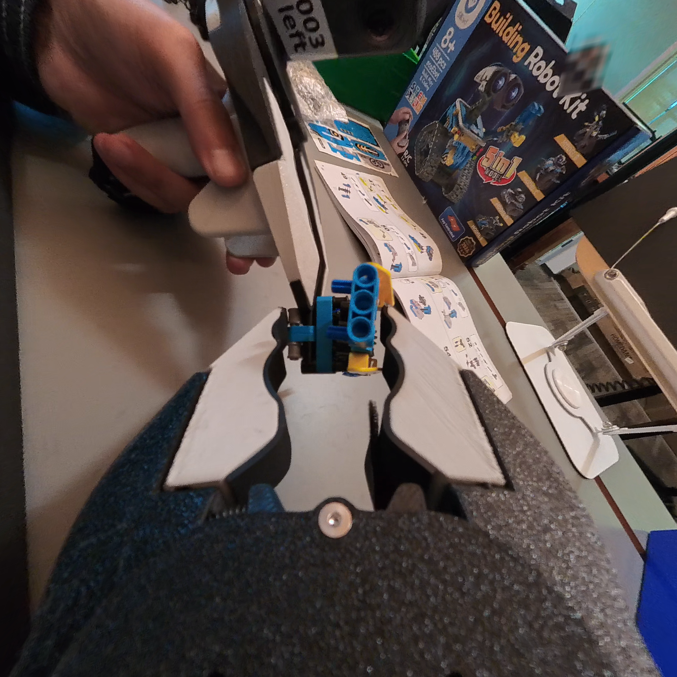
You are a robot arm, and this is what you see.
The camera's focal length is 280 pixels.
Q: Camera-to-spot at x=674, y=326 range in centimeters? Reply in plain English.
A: The camera is 29.0 centimeters from the spot at x=674, y=326.
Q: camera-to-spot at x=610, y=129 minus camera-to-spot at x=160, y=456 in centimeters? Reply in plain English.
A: by 23.5 centimeters
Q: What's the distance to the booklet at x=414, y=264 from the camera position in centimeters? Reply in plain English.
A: Looks like 34.7 centimeters.
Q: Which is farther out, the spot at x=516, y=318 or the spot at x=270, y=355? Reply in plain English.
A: Farther: the spot at x=516, y=318
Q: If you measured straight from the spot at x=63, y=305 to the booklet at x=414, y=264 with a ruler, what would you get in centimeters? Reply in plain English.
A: 31.8 centimeters or so.
